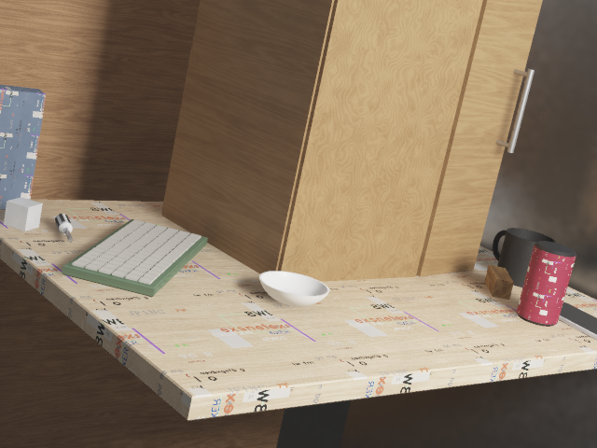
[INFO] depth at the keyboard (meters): 1.6
